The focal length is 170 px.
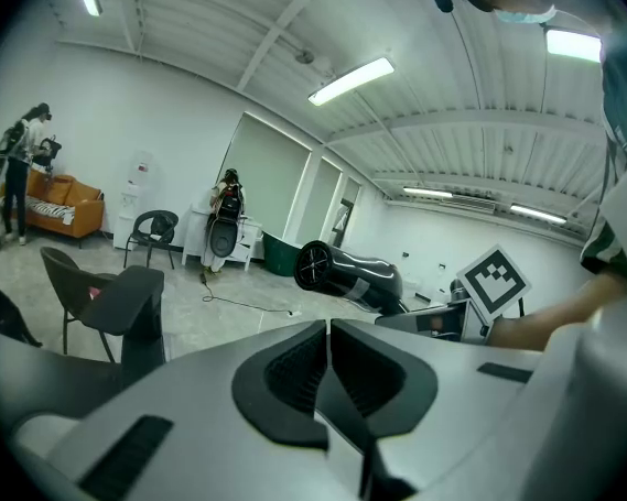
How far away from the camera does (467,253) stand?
319.0cm

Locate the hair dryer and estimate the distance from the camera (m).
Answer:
[348,273], 0.139 m

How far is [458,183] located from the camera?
7.951 ft

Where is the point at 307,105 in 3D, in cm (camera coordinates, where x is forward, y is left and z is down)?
(216.0, 12.2, -236.3)

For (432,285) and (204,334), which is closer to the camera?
(204,334)

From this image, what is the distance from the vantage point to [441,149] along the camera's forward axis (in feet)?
6.516

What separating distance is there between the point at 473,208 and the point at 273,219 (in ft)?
15.040

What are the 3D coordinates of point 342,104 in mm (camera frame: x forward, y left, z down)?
(1930, -398, -2173)

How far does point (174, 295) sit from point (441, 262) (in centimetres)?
527.5

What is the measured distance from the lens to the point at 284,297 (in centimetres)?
213.6

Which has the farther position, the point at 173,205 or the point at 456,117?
the point at 173,205

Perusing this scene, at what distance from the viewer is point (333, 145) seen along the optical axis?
3.075m

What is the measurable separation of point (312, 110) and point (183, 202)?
2562mm

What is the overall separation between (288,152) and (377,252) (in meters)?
3.956

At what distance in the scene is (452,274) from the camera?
3464mm

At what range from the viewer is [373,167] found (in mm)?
3809

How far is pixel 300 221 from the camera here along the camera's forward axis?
345.1 cm

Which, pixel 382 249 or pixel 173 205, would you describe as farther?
pixel 382 249
